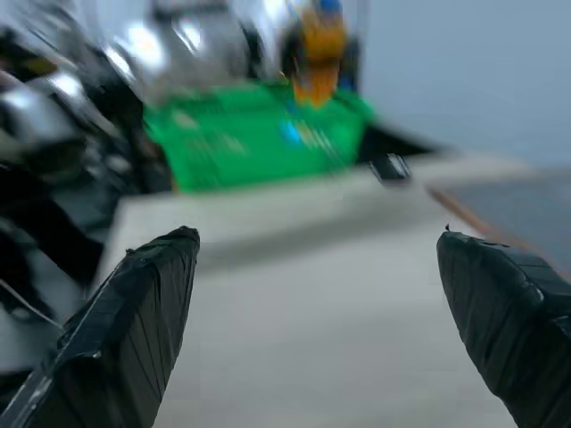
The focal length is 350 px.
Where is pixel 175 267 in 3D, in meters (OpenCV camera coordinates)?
(-0.025, 0.013, 0.083)

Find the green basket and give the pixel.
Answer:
[259, 134]

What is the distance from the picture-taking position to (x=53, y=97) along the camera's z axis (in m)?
0.295

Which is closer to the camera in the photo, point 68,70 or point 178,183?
point 68,70

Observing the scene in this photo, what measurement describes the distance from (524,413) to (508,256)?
0.030 m

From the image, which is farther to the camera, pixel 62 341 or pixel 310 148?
pixel 310 148

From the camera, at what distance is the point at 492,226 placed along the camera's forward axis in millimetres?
451

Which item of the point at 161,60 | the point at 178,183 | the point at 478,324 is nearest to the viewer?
the point at 478,324

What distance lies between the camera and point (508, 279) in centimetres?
6.9

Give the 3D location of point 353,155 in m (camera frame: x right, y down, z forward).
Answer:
(0.142, -0.114, 0.688)

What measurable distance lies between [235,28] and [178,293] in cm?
29.3

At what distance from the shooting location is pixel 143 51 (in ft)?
0.970

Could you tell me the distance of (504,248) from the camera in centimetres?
7.8

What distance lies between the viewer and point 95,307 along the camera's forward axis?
0.201 feet

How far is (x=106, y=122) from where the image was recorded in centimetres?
31.8

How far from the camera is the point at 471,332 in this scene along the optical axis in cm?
8.3

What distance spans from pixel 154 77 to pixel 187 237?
259 millimetres

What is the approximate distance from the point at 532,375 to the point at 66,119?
351mm
